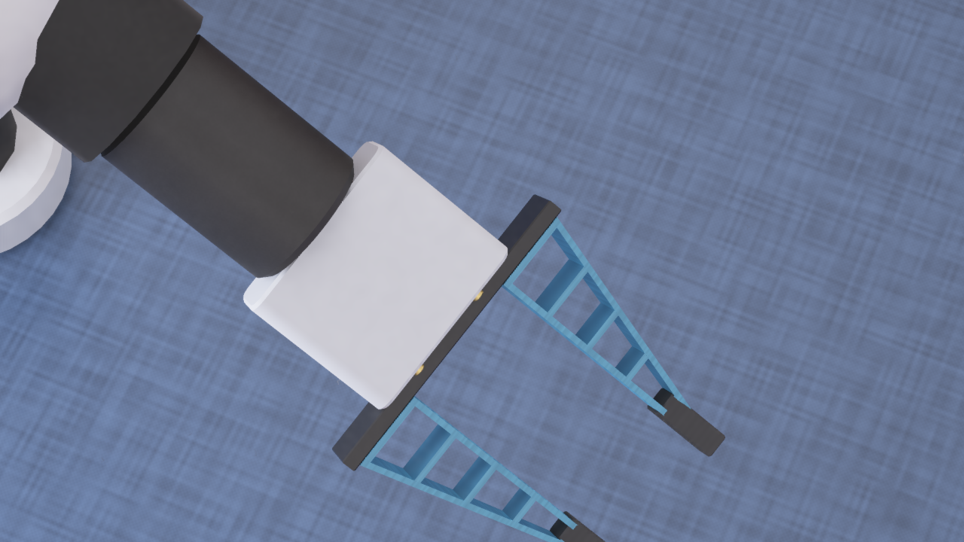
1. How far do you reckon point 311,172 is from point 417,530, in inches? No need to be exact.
About 15 inches.
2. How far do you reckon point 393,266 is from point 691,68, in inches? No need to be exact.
About 19 inches.
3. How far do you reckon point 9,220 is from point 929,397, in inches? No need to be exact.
About 19 inches.
